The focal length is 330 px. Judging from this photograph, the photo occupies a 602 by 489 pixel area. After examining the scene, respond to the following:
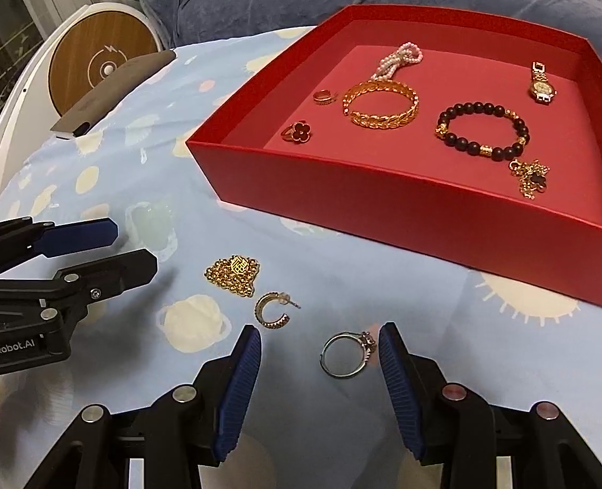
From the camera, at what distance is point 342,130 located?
215 mm

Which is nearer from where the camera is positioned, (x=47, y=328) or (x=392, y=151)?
(x=47, y=328)

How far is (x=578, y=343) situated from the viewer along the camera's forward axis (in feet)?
0.33

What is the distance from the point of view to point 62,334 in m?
0.09

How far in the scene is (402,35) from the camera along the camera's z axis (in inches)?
10.35

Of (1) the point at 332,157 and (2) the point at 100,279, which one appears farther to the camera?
(1) the point at 332,157

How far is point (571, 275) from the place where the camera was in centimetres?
10.1

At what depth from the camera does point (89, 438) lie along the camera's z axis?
5.5 cm

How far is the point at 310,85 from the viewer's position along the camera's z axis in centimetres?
25.0

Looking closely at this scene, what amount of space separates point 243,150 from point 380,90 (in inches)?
5.87

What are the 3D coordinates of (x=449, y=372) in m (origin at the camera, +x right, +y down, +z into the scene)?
(0.060, 0.052, 0.115)

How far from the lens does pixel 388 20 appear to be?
258 mm

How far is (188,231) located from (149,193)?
6.6cm

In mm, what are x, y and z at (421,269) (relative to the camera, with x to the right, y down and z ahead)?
(56, 12, 144)

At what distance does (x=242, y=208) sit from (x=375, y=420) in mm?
139

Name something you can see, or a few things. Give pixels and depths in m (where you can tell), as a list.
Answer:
- worktop (582, 379): 0.091 m
- silver ring (347, 354)
- flower ring (297, 132)
- red tray (424, 215): 0.124 m
- gold chain (234, 273)
- gold bangle (380, 104)

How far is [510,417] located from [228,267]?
14.7 cm

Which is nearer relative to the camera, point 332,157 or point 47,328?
point 47,328
